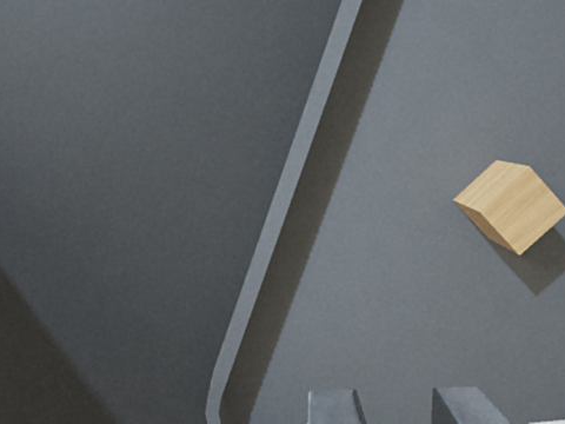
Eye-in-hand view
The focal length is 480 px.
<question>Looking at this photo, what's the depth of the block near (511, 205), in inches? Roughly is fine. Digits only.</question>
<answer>8</answer>
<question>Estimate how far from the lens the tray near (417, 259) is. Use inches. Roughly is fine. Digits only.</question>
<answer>9</answer>
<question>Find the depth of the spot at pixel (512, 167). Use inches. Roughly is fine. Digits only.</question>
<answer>8</answer>
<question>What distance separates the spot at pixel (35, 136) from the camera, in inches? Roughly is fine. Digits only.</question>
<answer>8</answer>
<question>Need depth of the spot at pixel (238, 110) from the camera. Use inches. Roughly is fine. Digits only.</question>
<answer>8</answer>
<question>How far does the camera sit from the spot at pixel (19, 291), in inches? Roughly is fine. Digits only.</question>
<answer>9</answer>
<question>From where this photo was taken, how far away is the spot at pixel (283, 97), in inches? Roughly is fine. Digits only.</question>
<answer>8</answer>
